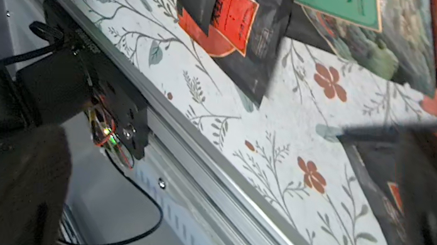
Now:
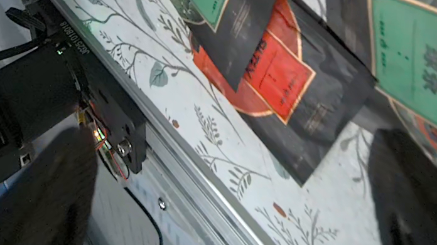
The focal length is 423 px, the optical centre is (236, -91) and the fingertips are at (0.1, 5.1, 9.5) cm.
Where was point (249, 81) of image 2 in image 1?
[217, 26]
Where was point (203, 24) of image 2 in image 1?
out of view
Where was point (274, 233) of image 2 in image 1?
[248, 172]
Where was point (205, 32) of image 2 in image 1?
out of view
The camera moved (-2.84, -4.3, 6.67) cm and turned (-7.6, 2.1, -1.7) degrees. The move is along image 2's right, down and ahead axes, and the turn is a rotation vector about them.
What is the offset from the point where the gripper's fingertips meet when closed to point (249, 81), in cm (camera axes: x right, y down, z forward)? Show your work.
Match in image 1: (217, 26)
Lens distortion: small
Corrected for the turn = (217, 26) rotated by (7.6, -2.1, 1.7) degrees = (200, -33)
Disparity in y = -33 - 81 = -114 px
Pixels from centre = -33 - (-91) = 58 px
Depth = (focal length · move down - pixels from centre · move ahead) / disparity = (423 · (-4.3) - 58 · 6.67) / (-114) = (-1818.9 - 386.86) / (-114) = -2205.76 / (-114) = 19.3 cm
Right of the camera ≈ 0.6 cm
Down from the camera ≈ 7.4 cm
Offset = (right, down, depth) - fingertips = (0.6, 7.4, 19.3) - (0.1, 5.1, 9.5) = (0.5, 2.3, 9.8) cm
Between the fingers? no
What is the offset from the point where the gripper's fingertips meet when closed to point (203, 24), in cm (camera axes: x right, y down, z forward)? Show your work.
Match in image 1: out of view, so can't triangulate
Depth ≈ 20.2 cm
Right of the camera ≈ -1.6 cm
Down from the camera ≈ 5.1 cm
Offset = (right, down, depth) - fingertips = (-1.6, 5.1, 20.2) - (0.1, 5.1, 9.5) = (-1.7, 0.0, 10.7) cm
Between the fingers? no
